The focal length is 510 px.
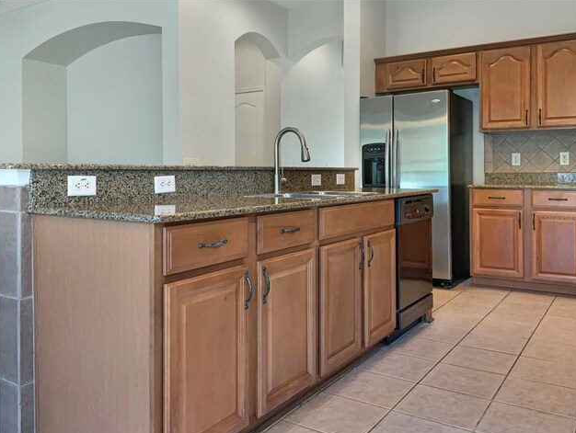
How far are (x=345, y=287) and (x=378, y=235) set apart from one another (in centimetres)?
44

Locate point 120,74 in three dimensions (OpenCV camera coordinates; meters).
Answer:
(-1.86, -1.58, 5.65)

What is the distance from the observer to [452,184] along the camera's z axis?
441 cm

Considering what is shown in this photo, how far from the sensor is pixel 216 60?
4.49 metres

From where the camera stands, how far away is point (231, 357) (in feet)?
5.50

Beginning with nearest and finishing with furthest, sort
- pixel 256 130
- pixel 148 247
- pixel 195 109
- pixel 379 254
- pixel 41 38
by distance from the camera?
1. pixel 148 247
2. pixel 379 254
3. pixel 195 109
4. pixel 41 38
5. pixel 256 130

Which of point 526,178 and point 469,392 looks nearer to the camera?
point 469,392

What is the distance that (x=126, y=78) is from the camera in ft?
18.4

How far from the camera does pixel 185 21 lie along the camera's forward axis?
164 inches

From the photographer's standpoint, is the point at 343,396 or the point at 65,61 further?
the point at 65,61

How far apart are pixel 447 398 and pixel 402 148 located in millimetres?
2707

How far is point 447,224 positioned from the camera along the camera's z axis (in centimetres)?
441

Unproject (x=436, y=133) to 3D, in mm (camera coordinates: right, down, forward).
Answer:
(1267, -706, 4353)

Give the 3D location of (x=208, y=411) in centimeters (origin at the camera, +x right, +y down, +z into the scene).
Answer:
(-25, 61, 159)

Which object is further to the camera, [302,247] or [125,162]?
[125,162]

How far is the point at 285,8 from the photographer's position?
5.81 meters

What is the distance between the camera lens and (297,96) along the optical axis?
6.25m

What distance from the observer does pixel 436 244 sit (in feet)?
14.7

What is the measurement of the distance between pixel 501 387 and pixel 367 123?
2.90 meters

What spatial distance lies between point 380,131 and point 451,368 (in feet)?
8.43

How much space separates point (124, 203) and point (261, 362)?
2.50 ft

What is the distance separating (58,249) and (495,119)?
3.89m

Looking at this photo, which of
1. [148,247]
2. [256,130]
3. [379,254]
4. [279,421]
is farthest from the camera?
[256,130]
